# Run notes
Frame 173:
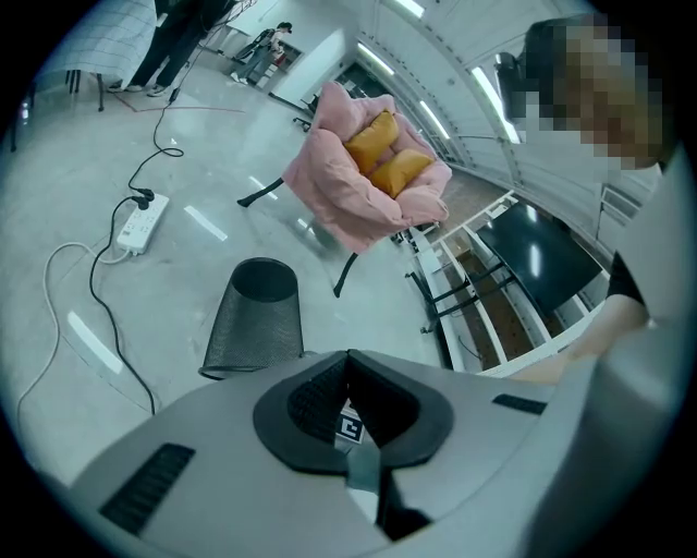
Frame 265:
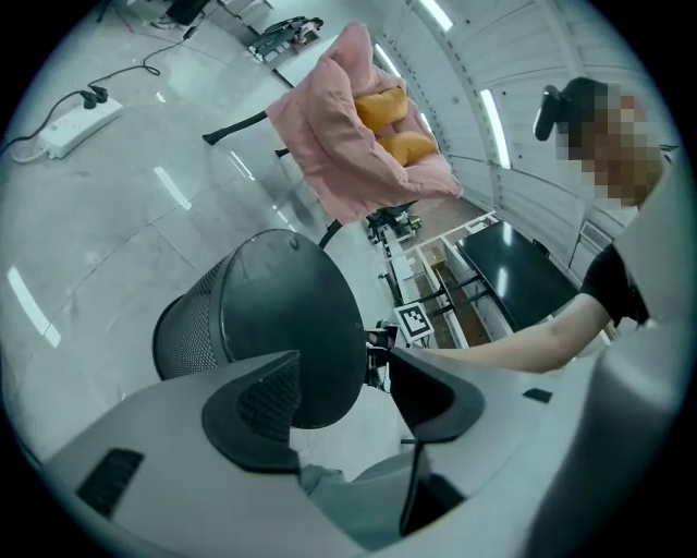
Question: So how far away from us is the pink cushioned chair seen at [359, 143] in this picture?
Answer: Roughly 35.0 centimetres from the viewpoint.

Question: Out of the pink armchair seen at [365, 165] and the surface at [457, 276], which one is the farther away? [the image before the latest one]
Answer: The surface at [457, 276] is further away.

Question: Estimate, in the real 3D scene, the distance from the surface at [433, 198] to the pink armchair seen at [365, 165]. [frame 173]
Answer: ~37.9 centimetres

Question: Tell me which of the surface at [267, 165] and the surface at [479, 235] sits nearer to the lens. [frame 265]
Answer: Looks like the surface at [267, 165].

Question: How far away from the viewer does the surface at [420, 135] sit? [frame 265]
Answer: 61.0 centimetres from the camera.

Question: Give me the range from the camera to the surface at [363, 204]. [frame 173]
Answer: Maybe 52.3 centimetres.

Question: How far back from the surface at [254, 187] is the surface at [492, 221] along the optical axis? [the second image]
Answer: Close to 135.6 centimetres.

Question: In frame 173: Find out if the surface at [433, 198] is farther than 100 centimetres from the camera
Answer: no

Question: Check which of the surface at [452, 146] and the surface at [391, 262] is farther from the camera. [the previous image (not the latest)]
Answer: The surface at [452, 146] is further away.

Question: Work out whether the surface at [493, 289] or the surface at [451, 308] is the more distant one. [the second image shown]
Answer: That's the surface at [451, 308].

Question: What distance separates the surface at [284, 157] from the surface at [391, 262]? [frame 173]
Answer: It comes to 150.3 centimetres.

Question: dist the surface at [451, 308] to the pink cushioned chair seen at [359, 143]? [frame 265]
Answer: Roughly 162.1 centimetres in a straight line.

